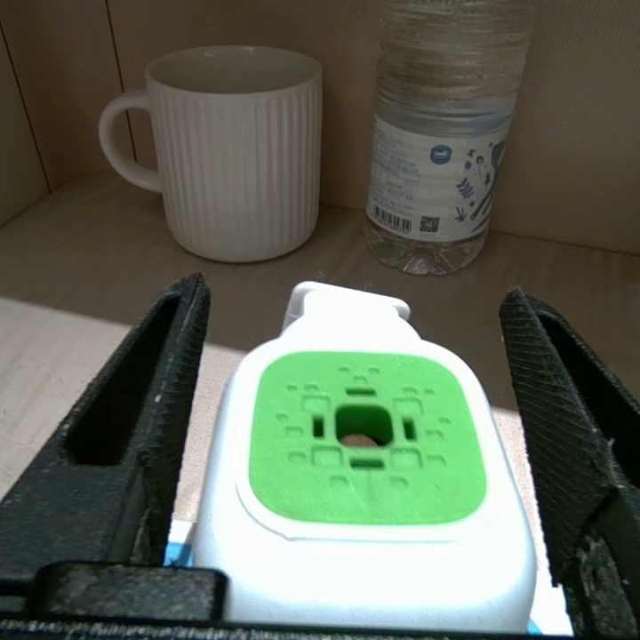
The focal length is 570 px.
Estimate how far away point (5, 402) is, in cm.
23.9
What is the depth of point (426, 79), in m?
0.256
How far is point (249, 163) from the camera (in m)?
0.286
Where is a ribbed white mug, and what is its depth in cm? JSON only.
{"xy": [236, 151], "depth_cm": 28.2}
